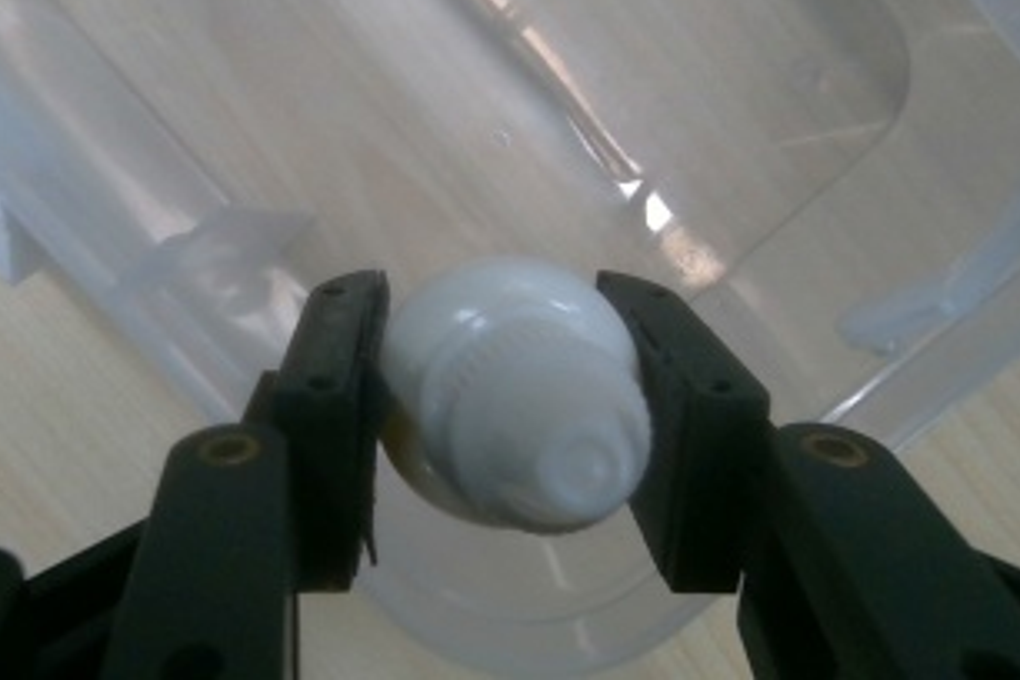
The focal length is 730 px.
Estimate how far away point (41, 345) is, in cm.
21.7
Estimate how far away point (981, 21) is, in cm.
20.4
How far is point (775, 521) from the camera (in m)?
0.066
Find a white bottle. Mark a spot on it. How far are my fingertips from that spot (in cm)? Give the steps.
Where the fingertips would meet: pixel (476, 322), depth ≈ 11.2 cm
White bottle: pixel (521, 425), depth ≈ 7.1 cm
Forward = object depth − fingertip depth = 7.1 − 11.2 = -4.1 cm
Right of the fingertips ≈ 0.1 cm
Down from the fingertips ≈ 0.8 cm
Straight-line distance = √(forward² + right² + down²) = √((-4.1)² + 0.1² + 0.8²) = 4.2 cm
